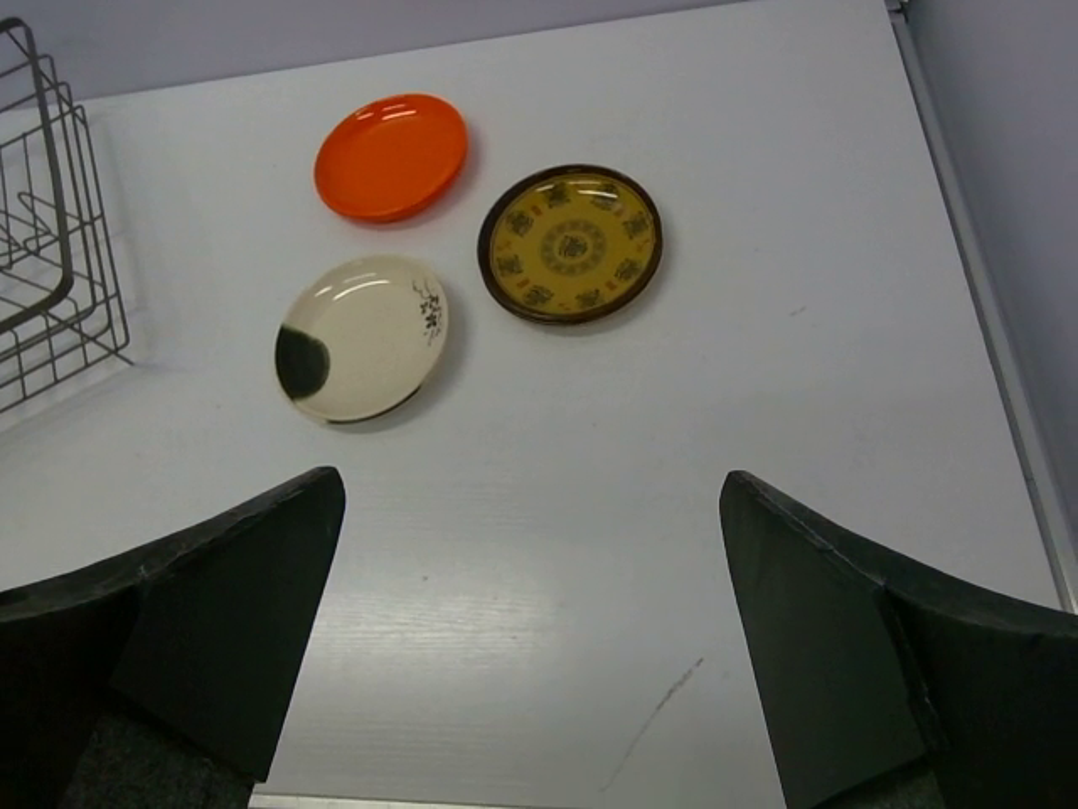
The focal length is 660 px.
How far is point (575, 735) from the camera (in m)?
0.403
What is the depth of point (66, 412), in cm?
57.3
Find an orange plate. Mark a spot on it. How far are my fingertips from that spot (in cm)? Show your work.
Where the fingertips would meet: at (527, 484), depth ≈ 14.9 cm
Orange plate: at (391, 159), depth ≈ 62.3 cm
Forward = object depth - fingertip depth = 62.3 - 14.9 = 47.4 cm
Right of the fingertips ≈ -14.8 cm
Down from the fingertips ≈ -24.6 cm
Distance = sqrt(forward^2 + right^2 + down^2) = sqrt(47.4^2 + (-14.8)^2 + (-24.6)^2) = 55.4 cm
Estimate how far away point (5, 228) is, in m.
0.683
